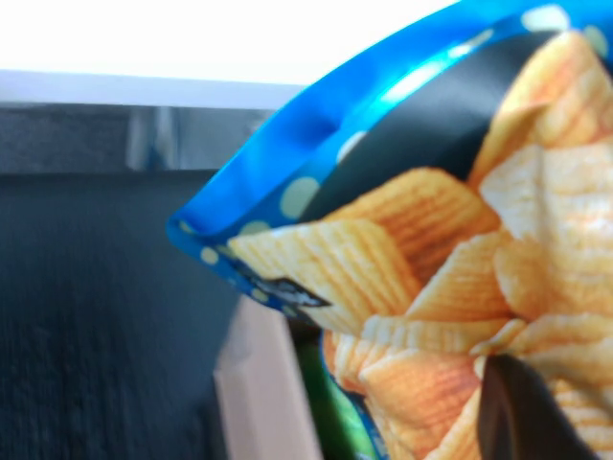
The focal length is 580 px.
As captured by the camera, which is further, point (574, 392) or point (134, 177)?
point (134, 177)

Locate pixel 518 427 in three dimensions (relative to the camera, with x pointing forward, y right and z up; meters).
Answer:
(0.090, 0.033, -0.029)

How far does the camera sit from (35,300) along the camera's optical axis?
0.40 m

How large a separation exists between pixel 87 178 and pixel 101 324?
132mm

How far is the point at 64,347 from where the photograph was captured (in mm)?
385

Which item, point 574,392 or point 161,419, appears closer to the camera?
point 574,392

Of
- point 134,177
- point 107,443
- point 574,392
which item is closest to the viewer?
point 574,392

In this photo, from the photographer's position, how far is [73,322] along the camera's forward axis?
0.40m

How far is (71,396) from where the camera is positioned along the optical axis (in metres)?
0.37

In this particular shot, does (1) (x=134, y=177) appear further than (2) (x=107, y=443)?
Yes

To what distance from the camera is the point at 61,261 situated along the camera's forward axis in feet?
1.38

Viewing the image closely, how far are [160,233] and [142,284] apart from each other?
0.159 ft

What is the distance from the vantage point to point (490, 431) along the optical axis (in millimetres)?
109

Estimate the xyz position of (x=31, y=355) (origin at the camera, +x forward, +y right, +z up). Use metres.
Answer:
(0.374, -0.175, -0.072)

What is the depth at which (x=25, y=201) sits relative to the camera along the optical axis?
0.44 metres

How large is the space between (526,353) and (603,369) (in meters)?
0.02

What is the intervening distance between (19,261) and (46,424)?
120 mm

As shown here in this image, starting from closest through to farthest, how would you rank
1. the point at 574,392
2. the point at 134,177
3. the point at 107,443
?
the point at 574,392 → the point at 107,443 → the point at 134,177

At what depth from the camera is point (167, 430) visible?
1.243 feet

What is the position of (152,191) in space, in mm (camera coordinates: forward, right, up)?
(485, -126, 43)

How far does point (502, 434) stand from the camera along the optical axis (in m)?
0.10

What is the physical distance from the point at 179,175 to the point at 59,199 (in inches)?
3.93

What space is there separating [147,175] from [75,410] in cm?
20.6
